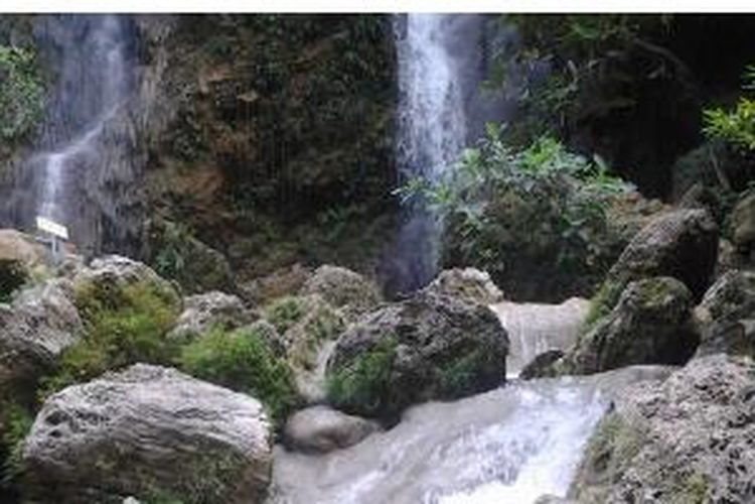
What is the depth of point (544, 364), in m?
6.914
